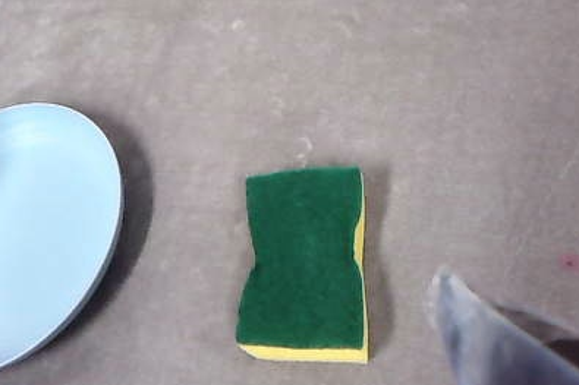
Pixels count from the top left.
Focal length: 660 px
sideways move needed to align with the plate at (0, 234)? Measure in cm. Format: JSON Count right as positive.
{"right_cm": -15}
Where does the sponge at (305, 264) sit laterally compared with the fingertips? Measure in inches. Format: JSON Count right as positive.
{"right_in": 2}
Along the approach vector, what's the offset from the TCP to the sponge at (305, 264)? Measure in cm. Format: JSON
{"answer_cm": 19}
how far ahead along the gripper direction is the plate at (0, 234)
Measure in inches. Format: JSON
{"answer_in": 12}
